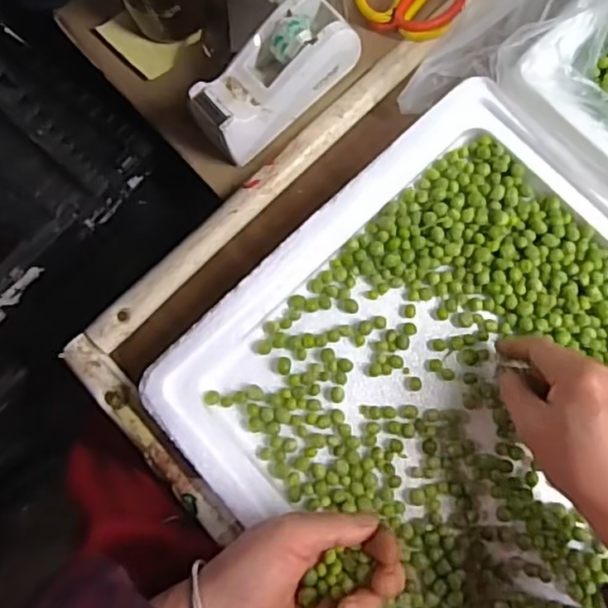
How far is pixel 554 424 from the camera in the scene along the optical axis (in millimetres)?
386

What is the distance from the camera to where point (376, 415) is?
0.472 metres

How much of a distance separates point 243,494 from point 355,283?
0.168m

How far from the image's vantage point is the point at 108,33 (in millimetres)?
512

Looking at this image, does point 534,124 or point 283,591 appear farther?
point 534,124

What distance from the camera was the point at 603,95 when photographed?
1.476ft

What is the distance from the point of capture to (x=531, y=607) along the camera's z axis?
45.9 cm

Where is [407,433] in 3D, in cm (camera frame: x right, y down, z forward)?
(7.4, 9.1, 47.1)

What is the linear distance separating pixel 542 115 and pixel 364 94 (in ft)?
0.459

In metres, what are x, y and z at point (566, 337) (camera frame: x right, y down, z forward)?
(0.194, 0.023, 0.473)

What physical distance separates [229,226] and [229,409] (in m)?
0.137

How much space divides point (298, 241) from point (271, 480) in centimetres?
16.9

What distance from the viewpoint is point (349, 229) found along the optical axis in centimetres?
47.1

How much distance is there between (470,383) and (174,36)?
370 millimetres

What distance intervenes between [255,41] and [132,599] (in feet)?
1.231

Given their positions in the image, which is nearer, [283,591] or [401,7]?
[283,591]

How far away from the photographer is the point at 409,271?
1.584 ft

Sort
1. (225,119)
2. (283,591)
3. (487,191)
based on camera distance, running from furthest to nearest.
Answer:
(487,191), (225,119), (283,591)

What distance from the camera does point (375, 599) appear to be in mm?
377

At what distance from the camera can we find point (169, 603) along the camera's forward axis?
1.244 feet

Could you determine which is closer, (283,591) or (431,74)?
(283,591)

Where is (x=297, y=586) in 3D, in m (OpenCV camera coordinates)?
(-0.004, 0.164, 0.398)

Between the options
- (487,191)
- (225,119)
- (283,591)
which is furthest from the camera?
(487,191)
